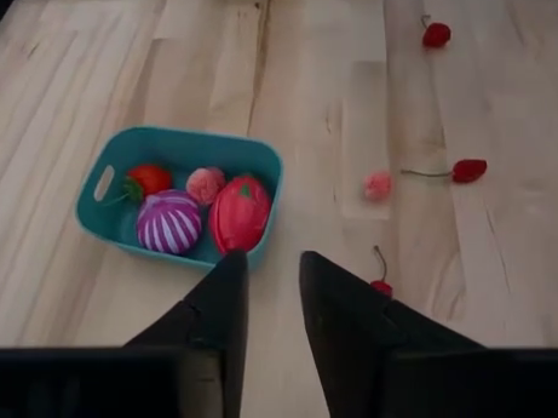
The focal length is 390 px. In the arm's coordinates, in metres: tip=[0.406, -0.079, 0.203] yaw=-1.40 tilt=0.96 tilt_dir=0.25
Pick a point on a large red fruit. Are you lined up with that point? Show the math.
Large red fruit: pixel (239, 216)
Where the gripper would land if it went straight down: (284, 394)
Gap right in the picture: about -0.026 m
Gap up in the picture: about 0.115 m
Picture right, in the arm's axes = (cos(yaw), sin(yaw)) = (cos(-1.40), sin(-1.40)) = (0.170, -0.985)
Picture up, in the arm's axes = (-sin(yaw), cos(yaw)) = (0.985, 0.170)
Move = gap right * picture right + gap up * picture up = -0.026 * (0.170, -0.985) + 0.115 * (0.985, 0.170) = (0.109, 0.045) m
New position = tip + move = (0.406, -0.079) + (0.109, 0.045) = (0.515, -0.034) m
Length of the move = sqrt(0.109^2 + 0.045^2) = 0.118 m
Lined up (within 0.02 m)? 0.118 >= 0.02, so no
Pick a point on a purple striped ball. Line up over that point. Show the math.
Purple striped ball: pixel (168, 225)
Where the gripper would land if it went straight down: (284, 394)
Gap right in the picture: about -0.082 m
Gap up in the picture: about 0.114 m
Picture right, in the arm's axes = (cos(yaw), sin(yaw)) = (cos(-1.40), sin(-1.40)) = (0.170, -0.985)
Picture up, in the arm's axes = (-sin(yaw), cos(yaw)) = (0.985, 0.170)
Move = gap right * picture right + gap up * picture up = -0.082 * (0.170, -0.985) + 0.114 * (0.985, 0.170) = (0.098, 0.100) m
New position = tip + move = (0.406, -0.079) + (0.098, 0.100) = (0.504, 0.021) m
Length of the move = sqrt(0.098^2 + 0.100^2) = 0.140 m
Lined up already (within 0.02 m)? 0.140 >= 0.02, so no
